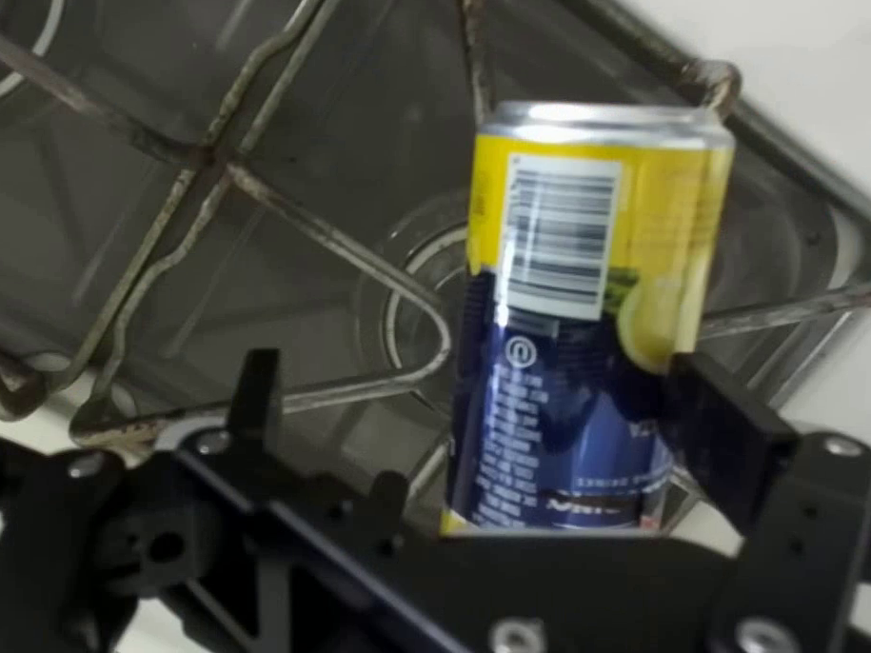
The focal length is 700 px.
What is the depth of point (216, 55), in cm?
23.5
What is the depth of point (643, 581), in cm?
8.9
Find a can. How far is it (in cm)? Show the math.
Pixel: (598, 189)
Endpoints: (464, 310), (696, 330)
Size in pixels = √((696 − 464)² + (330 − 310)²) = 233 px
Physical size ≈ 5.3 cm
Depth = focal length × physical size / size in pixels = 700 × 5.3 / 233 = 15.9 cm
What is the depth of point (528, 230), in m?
0.15
